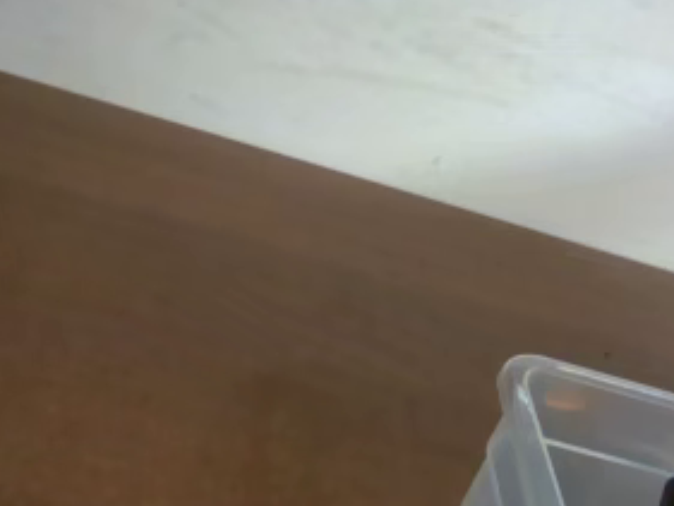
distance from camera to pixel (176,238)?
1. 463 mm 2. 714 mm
1.
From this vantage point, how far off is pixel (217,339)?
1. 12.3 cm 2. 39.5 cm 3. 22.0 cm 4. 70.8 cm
2.
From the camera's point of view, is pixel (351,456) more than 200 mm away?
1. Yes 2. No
1.
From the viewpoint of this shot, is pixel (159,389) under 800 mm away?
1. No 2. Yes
2.
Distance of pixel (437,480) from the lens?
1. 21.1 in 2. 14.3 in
2.
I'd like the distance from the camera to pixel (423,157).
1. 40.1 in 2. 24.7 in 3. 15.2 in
2.
